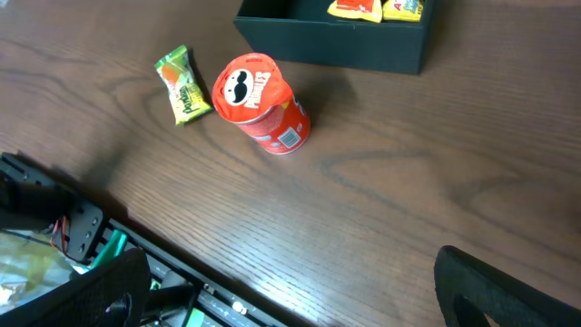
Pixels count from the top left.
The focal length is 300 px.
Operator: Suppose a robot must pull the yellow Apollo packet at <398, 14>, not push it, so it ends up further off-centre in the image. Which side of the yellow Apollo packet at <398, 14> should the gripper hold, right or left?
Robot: right
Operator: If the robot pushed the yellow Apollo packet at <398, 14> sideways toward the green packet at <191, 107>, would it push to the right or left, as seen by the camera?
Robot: left
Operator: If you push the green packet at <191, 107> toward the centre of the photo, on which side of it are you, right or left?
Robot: left
